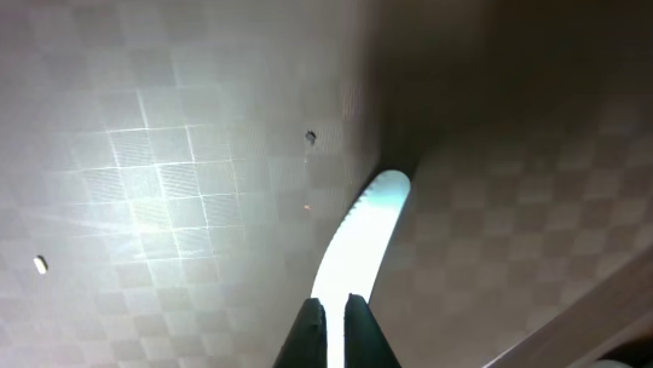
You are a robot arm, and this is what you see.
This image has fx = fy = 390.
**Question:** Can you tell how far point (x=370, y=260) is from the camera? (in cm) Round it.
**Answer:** about 14 centimetres

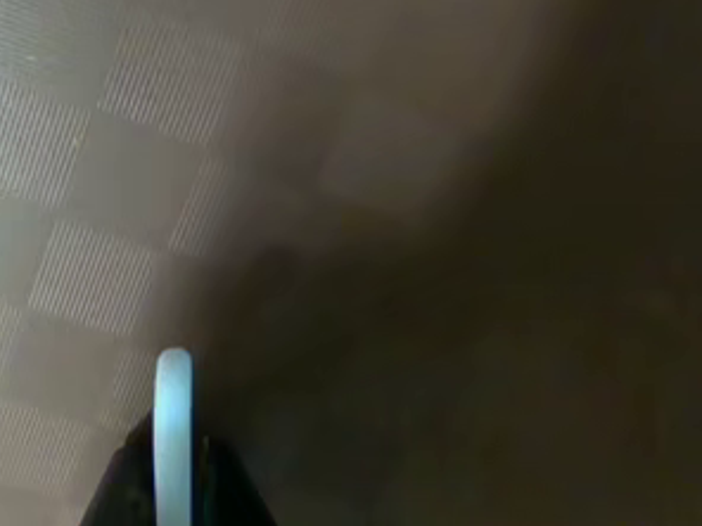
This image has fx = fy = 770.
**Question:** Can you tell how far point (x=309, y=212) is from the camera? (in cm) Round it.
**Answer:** about 9 centimetres

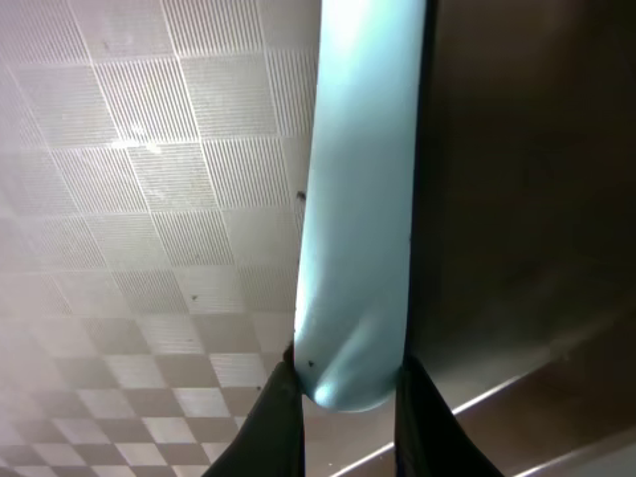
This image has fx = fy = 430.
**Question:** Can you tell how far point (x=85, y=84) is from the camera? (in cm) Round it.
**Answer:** about 7 centimetres

